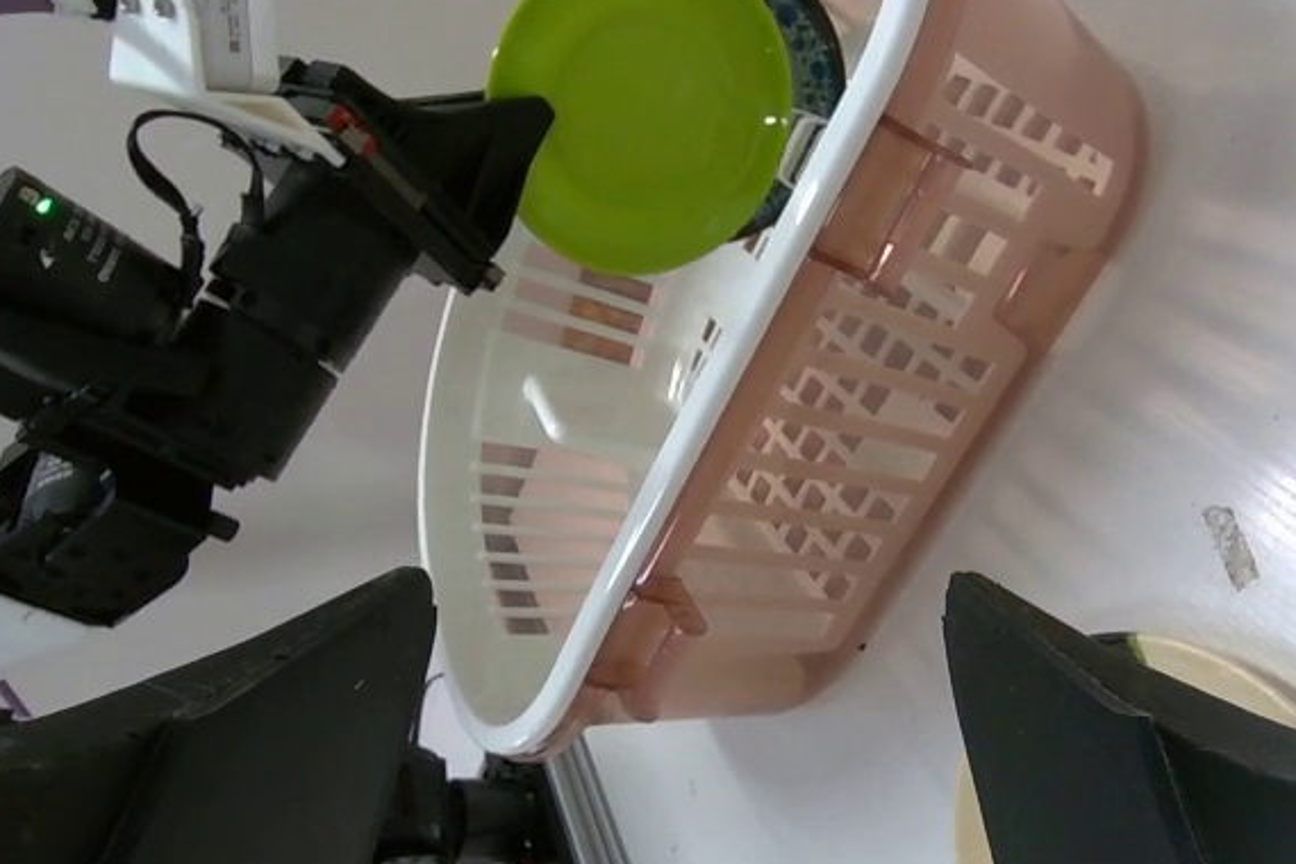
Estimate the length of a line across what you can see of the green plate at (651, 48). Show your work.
True size ≈ 11.4 cm
Edge pixels: (556, 126), (788, 68)
Size in pixels = √((788 − 556)² + (126 − 68)²) = 239 px
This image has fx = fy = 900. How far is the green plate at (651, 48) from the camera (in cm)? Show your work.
Depth = focal length × true size ÷ size in pixels = 900 × 11.4 ÷ 239 = 42.9 cm
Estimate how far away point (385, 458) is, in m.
0.796
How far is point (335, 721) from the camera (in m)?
0.112
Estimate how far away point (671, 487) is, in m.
0.303
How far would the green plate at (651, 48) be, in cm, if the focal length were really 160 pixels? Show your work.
Depth = focal length × true size ÷ size in pixels = 160 × 11.4 ÷ 239 = 7.6 cm
